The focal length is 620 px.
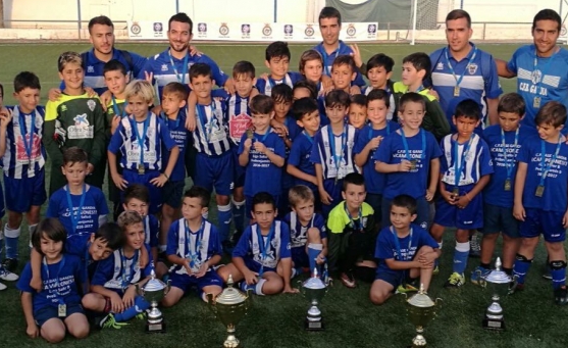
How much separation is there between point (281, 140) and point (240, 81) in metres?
0.61

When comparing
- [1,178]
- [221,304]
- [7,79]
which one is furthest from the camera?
[7,79]

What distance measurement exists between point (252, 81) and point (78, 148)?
158 centimetres

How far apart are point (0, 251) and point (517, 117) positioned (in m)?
4.01

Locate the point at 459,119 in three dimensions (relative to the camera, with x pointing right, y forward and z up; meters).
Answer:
(1.28, 4.62, 0.40)

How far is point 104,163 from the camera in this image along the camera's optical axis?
16.8ft

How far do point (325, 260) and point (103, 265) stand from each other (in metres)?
1.64

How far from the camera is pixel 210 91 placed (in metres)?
5.13

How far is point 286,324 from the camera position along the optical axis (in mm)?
4059

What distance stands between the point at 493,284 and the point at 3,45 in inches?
920

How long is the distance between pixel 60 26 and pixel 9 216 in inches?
1101

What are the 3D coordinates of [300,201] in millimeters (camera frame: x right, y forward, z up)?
(118, 4612, -204)

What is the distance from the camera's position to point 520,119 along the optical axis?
4699 mm

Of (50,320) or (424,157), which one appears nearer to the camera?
(50,320)

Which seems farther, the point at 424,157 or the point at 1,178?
the point at 1,178

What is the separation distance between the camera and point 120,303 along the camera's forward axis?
13.3ft

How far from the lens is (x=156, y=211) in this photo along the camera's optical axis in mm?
5018

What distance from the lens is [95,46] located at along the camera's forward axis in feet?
17.1

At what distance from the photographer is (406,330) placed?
4052 mm

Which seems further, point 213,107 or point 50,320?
point 213,107

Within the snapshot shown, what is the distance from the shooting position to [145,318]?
4071 mm

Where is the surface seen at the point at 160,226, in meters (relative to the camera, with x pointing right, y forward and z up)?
(-1.05, 5.21, -0.44)

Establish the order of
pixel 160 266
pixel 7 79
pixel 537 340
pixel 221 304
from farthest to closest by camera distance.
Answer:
pixel 7 79 > pixel 160 266 > pixel 537 340 > pixel 221 304
